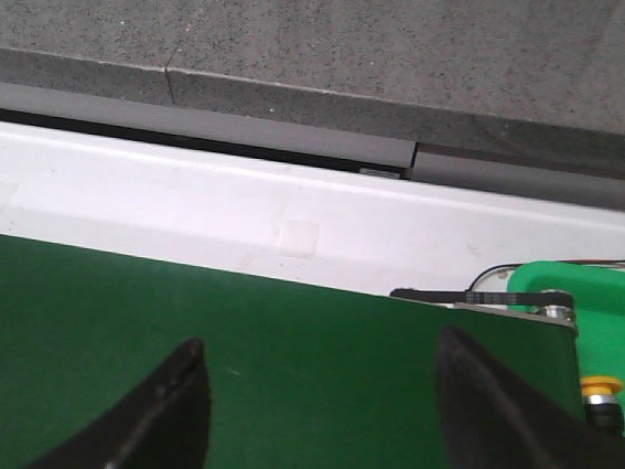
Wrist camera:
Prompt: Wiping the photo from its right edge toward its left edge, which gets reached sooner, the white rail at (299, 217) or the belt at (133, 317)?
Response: the white rail

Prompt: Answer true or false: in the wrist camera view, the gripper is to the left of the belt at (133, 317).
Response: false

